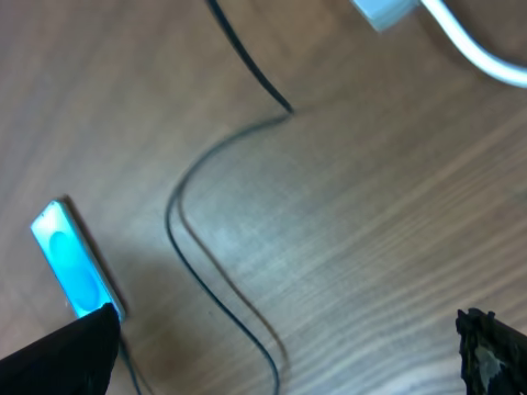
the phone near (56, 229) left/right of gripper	Left.
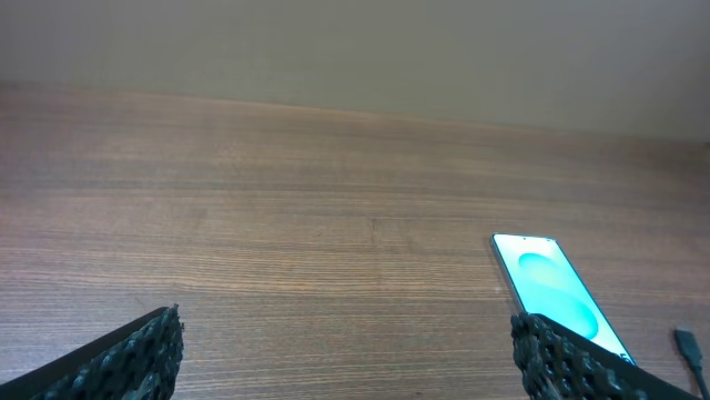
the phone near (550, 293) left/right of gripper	Right.
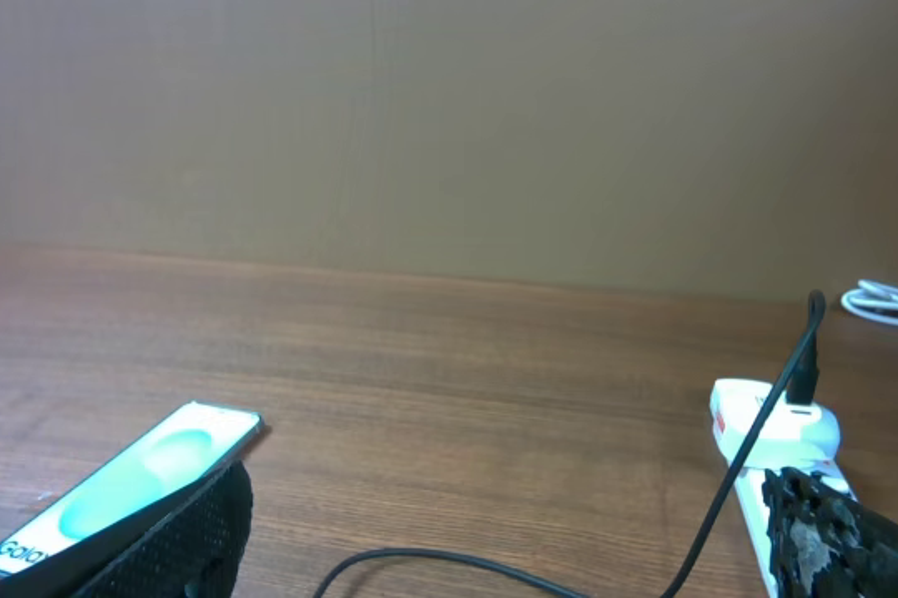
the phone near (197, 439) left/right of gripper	Left.
